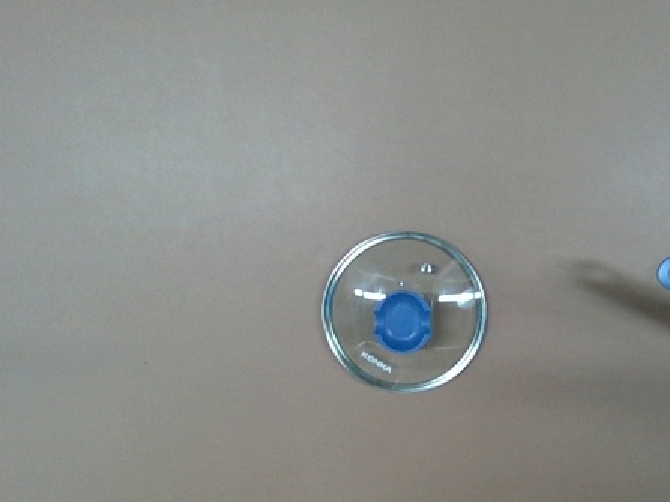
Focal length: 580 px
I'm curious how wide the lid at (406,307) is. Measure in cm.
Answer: 17.4 centimetres
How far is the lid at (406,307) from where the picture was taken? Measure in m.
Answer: 0.567 metres
